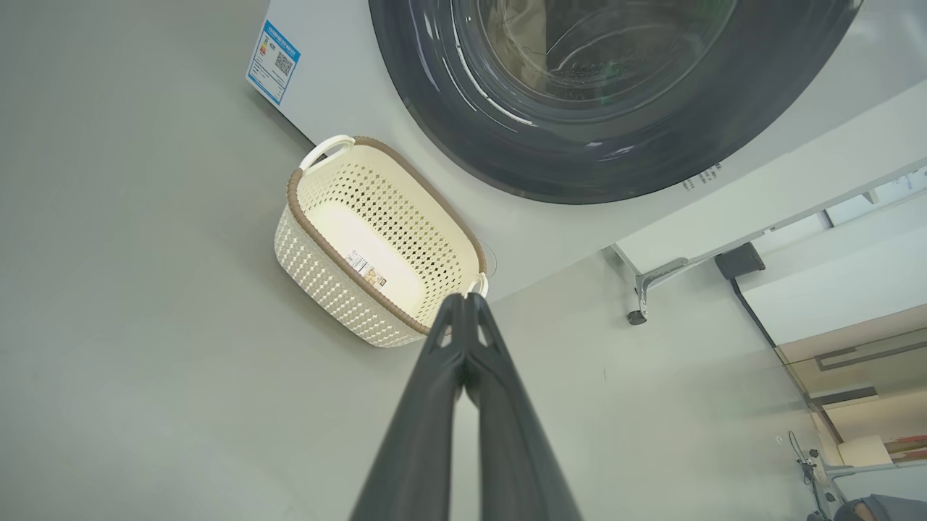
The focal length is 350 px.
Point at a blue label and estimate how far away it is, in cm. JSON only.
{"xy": [275, 60], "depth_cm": 53.2}
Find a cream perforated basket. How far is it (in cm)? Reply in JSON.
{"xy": [378, 248], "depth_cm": 62.5}
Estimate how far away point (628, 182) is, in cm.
43.4
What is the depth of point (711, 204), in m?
1.096
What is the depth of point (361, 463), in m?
0.445
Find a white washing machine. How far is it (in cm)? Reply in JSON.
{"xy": [642, 125], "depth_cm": 41.4}
